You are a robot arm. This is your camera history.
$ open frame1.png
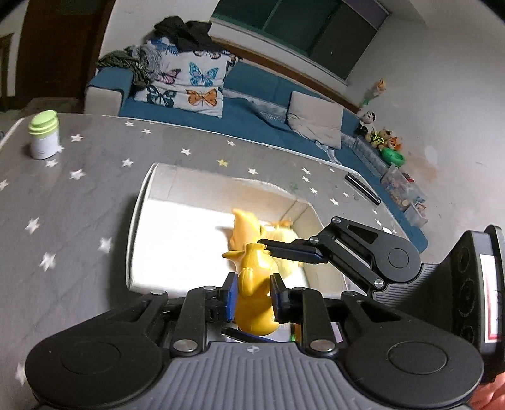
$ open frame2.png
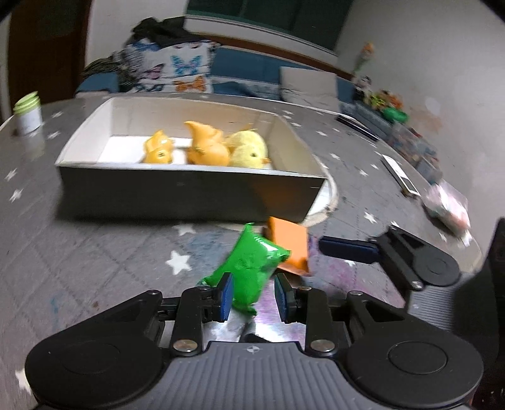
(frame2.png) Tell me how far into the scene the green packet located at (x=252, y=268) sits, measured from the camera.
7 inches
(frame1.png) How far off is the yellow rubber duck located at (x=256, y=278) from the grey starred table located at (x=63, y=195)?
13 inches
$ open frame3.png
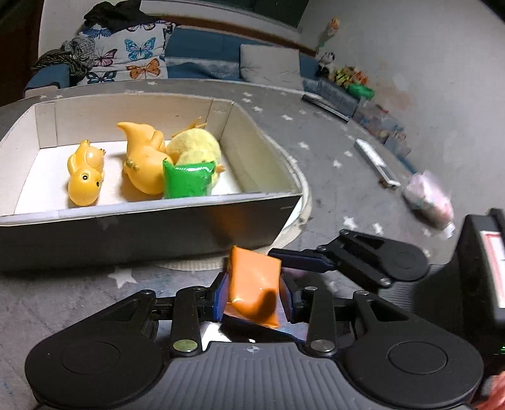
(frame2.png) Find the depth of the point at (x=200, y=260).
9 inches
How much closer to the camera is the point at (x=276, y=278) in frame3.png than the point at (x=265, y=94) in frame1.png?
64 inches
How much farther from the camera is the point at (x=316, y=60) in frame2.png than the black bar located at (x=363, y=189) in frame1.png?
53 inches
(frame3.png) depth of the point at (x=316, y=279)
9 inches
